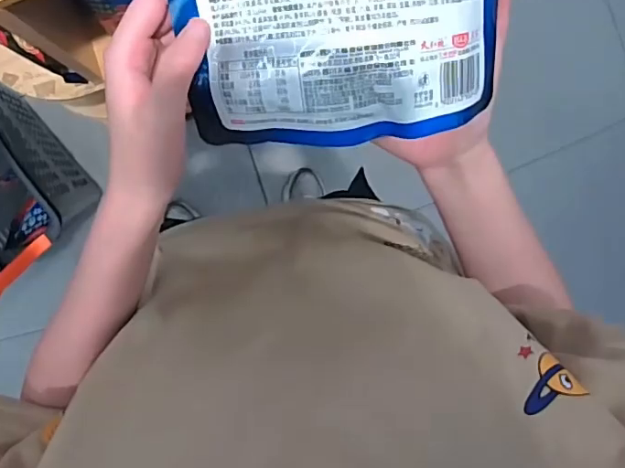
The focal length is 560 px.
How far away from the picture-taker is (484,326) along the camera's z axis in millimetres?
278

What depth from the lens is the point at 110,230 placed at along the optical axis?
11.26 inches

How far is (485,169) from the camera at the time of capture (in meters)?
0.349

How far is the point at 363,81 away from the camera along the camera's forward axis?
25.2 centimetres

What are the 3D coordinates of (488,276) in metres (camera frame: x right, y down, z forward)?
(0.127, 0.033, 0.390)

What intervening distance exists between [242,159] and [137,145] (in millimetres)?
1240

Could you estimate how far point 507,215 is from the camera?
0.367 metres

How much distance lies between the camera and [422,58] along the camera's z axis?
253 mm

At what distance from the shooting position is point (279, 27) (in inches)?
9.64

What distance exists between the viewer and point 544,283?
1.287ft

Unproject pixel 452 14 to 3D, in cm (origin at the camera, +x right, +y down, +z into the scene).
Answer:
(7.0, -10.1, 24.9)

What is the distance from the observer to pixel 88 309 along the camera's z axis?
1.023 feet

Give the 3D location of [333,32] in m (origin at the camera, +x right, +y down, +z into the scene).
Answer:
(0.011, -0.089, 0.240)
